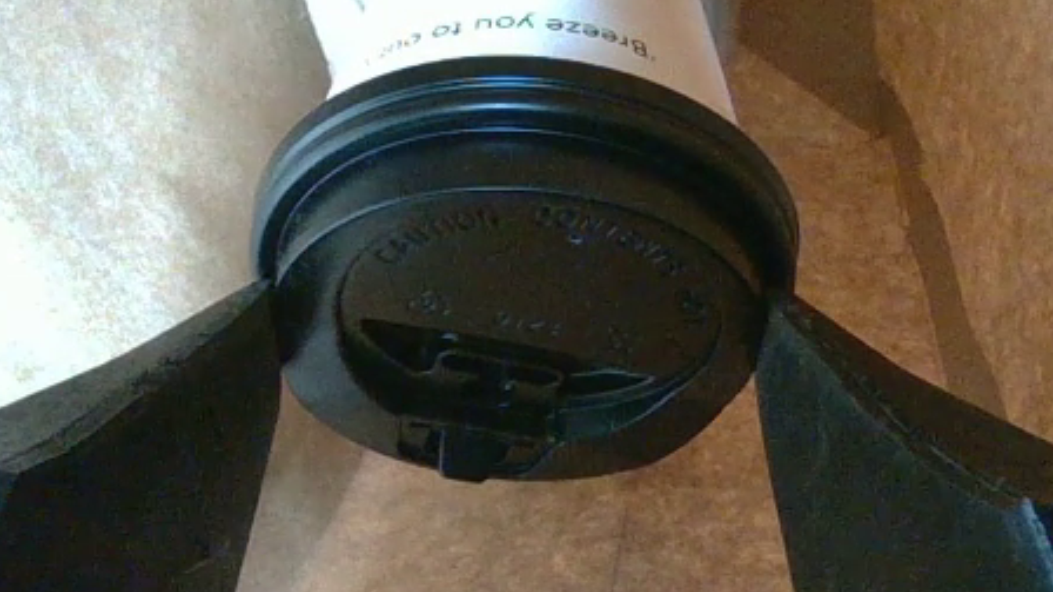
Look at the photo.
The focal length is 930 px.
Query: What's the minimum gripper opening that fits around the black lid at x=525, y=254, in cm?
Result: 8.0 cm.
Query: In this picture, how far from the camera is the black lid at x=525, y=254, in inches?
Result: 4.9 in.
